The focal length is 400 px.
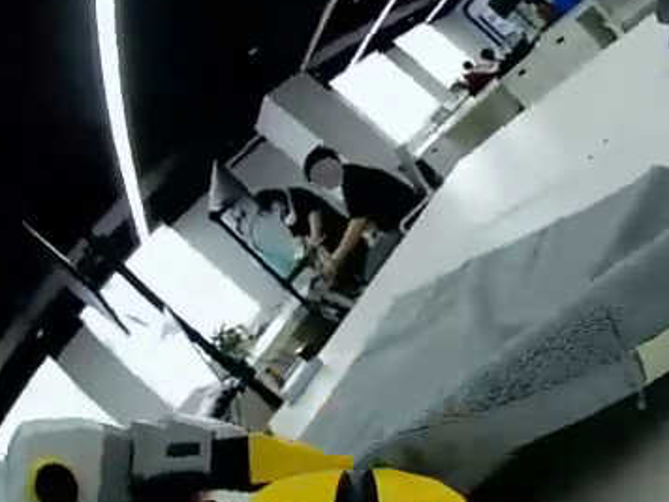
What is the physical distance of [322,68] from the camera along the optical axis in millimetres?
5500

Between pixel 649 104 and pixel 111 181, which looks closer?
pixel 649 104

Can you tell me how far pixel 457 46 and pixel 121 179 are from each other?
5.642 metres

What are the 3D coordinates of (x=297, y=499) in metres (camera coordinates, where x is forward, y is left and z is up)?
(0.083, 0.009, -0.061)

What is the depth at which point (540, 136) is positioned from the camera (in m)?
0.699

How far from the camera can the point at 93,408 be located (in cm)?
380.0

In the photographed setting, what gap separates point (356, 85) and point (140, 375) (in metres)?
5.028

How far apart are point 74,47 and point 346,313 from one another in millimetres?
2632

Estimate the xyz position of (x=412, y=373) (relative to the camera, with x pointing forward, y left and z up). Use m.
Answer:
(0.431, -0.089, -0.138)

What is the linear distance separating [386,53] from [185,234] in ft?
14.248

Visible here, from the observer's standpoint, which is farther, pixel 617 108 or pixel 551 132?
pixel 551 132

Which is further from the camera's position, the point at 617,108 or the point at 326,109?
the point at 326,109

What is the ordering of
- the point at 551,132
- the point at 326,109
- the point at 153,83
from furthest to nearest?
the point at 326,109, the point at 153,83, the point at 551,132

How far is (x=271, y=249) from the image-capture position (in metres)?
2.151

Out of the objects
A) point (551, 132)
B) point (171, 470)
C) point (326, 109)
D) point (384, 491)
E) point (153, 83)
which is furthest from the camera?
point (326, 109)

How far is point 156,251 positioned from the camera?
4662mm

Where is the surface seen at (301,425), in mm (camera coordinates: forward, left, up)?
(625, 57, -295)

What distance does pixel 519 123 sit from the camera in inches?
37.50

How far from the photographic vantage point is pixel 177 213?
16.467ft

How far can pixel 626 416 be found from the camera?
0.155 metres

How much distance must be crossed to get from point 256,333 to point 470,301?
321.8cm

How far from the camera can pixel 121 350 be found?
4064mm

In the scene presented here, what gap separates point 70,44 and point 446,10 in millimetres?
6311
